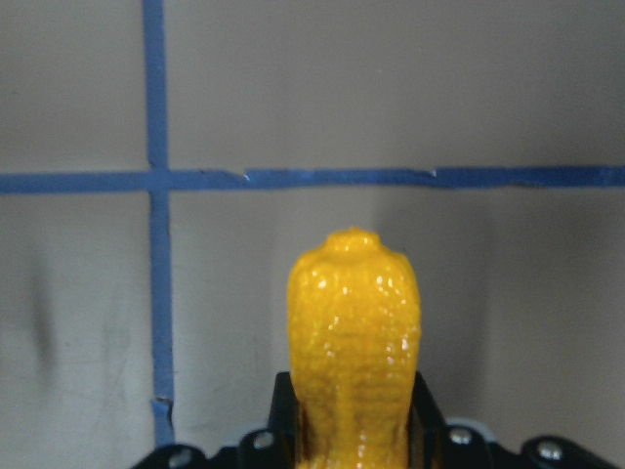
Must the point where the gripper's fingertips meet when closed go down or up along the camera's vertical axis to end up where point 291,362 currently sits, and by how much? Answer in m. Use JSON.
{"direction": "up", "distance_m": 0.018}

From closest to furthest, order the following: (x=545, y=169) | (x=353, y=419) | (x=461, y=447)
(x=461, y=447) < (x=353, y=419) < (x=545, y=169)

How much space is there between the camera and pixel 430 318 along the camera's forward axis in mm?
210

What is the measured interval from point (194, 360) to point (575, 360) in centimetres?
17.9

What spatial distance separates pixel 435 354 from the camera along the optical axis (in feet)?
0.692

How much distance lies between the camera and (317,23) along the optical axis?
0.204 m

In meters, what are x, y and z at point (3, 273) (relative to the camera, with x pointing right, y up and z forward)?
(-0.151, -0.020, 0.216)

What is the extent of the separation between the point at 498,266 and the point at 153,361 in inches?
6.63

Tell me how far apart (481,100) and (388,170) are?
0.172 ft

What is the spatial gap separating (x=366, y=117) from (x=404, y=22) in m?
0.045

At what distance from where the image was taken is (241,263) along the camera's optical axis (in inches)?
8.34

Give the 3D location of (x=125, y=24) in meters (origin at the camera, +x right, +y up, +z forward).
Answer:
(-0.089, 0.095, 0.207)

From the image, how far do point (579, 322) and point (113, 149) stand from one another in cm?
23.1

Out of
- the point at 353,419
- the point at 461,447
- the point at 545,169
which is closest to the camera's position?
the point at 461,447

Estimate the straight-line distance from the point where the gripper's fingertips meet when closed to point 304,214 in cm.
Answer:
8.6

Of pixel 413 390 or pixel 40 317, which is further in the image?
pixel 40 317

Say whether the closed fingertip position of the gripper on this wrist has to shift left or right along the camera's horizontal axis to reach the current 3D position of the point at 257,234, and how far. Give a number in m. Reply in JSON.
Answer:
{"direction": "left", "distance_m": 0.039}

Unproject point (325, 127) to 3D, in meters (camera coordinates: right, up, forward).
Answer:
(0.003, 0.048, 0.207)

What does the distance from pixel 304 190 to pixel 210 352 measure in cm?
8.9

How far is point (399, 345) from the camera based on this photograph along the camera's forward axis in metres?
0.138

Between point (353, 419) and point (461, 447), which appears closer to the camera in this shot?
point (461, 447)

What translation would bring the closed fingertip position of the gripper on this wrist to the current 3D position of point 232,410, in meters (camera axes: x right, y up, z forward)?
(-0.052, -0.026, 0.056)

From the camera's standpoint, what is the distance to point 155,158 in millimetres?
210

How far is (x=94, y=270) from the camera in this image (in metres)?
0.214

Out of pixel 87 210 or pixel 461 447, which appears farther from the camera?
pixel 87 210

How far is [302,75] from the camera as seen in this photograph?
206mm

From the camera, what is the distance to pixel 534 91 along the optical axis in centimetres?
20.3
